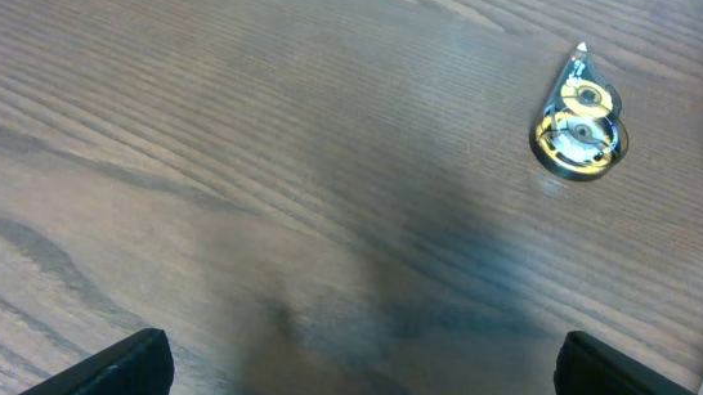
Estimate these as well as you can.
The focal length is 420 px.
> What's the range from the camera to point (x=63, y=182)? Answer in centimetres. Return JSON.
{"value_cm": 20.3}
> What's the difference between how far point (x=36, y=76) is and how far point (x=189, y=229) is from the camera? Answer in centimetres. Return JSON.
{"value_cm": 4.0}
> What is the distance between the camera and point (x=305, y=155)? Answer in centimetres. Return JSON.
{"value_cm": 21.7}
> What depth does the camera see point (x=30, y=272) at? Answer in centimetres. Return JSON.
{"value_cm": 18.1}
